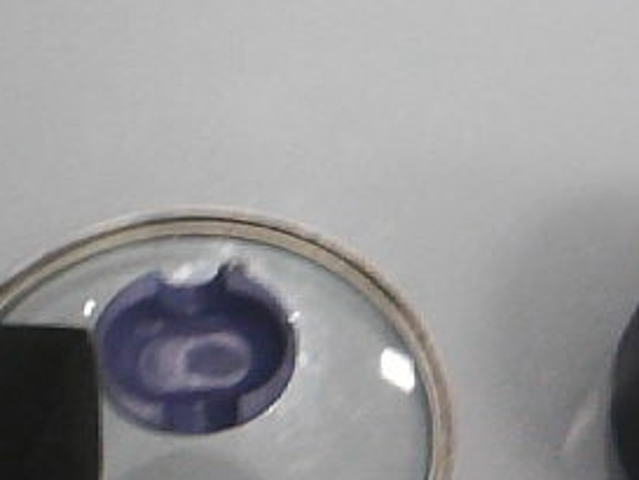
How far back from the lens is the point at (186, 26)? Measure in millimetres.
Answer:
The point at (186, 26) sits about 514 millimetres away.
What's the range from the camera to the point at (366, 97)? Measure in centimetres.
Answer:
Roughly 49.8 centimetres from the viewpoint.
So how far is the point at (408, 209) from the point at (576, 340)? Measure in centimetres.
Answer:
roughly 8.6 centimetres
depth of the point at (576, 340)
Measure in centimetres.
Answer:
Estimated at 43.2 centimetres.
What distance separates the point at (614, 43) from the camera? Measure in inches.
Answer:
20.9 inches, roughly.
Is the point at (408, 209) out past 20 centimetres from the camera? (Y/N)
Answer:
Y.
